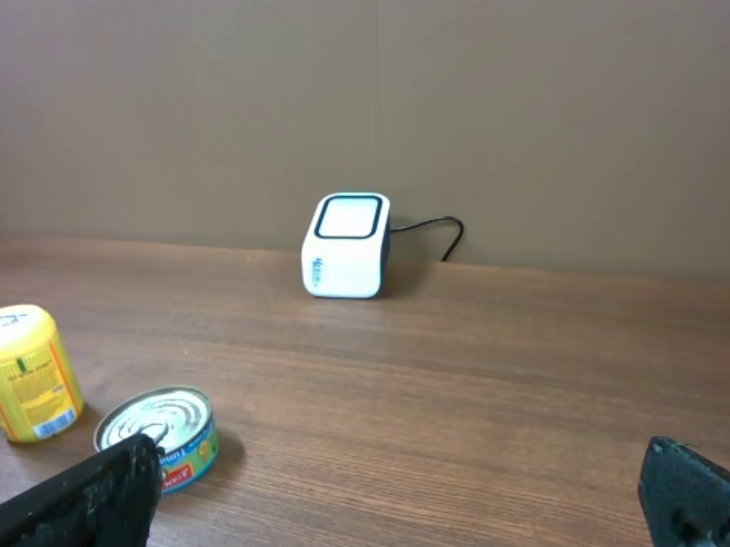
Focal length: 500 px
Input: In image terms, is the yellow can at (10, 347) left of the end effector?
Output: Yep.
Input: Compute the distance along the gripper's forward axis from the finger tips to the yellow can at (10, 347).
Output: 0.211 m.
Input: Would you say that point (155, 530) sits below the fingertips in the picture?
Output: Yep.
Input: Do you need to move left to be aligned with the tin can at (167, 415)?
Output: Yep.
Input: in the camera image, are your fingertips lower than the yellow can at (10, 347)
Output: Yep.
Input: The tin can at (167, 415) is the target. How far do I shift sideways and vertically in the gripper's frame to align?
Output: Left 0.161 m, then down 0.157 m.
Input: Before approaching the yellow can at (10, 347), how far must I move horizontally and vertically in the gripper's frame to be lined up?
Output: Left 0.266 m, then down 0.113 m.
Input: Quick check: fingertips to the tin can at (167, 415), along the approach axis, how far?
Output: 0.197 m.
